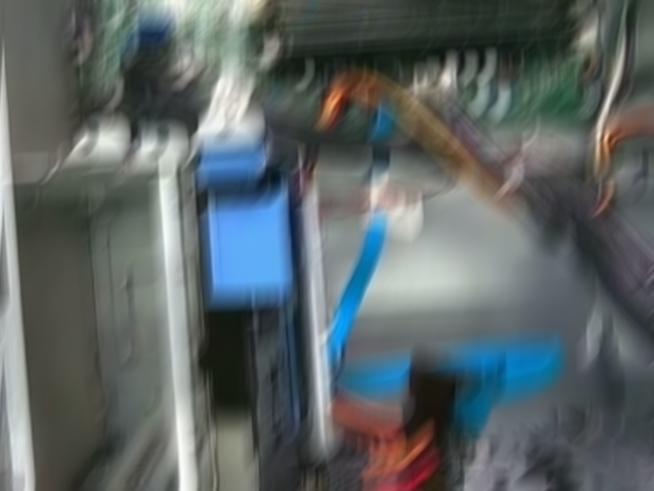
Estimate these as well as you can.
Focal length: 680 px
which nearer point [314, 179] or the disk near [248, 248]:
The disk near [248, 248].
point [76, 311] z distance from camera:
29 centimetres.
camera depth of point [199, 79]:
31 centimetres.
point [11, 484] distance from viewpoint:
17 centimetres.
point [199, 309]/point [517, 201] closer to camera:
Point [199, 309].
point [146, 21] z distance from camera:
30 centimetres.
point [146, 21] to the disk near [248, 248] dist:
17 centimetres.
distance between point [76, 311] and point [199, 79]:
12 centimetres.
